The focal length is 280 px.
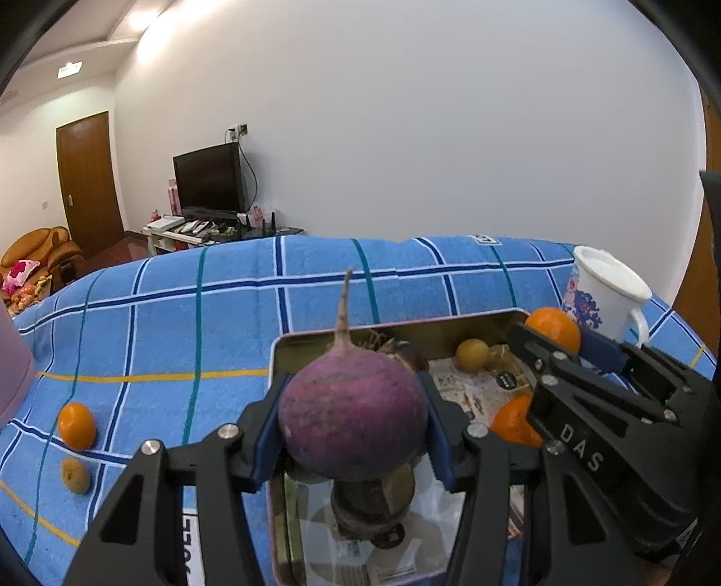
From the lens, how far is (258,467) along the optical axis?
6.6 cm

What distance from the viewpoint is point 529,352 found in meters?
0.12

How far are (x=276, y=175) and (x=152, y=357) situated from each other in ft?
4.87

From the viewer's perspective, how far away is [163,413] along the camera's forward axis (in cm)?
16.1

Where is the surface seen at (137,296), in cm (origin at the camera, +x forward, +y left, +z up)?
(21.4, 21.5, 1.2)

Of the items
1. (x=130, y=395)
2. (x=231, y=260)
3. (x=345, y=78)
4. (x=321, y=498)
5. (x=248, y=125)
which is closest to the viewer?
(x=321, y=498)

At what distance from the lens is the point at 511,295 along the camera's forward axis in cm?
26.0

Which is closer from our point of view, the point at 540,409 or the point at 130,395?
the point at 540,409

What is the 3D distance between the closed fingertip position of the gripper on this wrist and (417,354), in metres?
0.06

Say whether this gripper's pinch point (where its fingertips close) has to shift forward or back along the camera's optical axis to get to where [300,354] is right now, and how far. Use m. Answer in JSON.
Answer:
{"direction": "forward", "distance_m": 0.053}

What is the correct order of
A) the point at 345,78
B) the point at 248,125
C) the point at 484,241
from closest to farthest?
the point at 484,241
the point at 345,78
the point at 248,125

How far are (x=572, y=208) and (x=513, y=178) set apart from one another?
28.6 cm

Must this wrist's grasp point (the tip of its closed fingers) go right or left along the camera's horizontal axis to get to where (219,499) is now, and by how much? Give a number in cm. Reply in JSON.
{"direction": "left", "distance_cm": 3.1}

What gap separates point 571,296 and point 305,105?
1445mm

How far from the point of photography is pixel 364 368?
82 mm

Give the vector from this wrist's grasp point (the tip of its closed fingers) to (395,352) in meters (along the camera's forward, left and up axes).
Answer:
(0.041, -0.028, 0.007)

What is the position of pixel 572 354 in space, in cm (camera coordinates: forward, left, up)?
(9.4, -9.9, -2.1)

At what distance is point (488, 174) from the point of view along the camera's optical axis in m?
0.93

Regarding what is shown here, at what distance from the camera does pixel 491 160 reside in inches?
35.07

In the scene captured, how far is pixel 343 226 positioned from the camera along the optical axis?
1.39 metres

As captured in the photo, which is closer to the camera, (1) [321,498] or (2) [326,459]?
(2) [326,459]

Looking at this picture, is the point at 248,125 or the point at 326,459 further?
the point at 248,125

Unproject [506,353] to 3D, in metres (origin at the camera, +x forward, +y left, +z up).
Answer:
(0.215, -0.136, -0.040)

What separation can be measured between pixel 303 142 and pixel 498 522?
1532 mm

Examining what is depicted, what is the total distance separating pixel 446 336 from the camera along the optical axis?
0.660ft

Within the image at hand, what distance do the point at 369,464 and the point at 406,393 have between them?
25 millimetres

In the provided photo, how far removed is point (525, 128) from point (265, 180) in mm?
1399
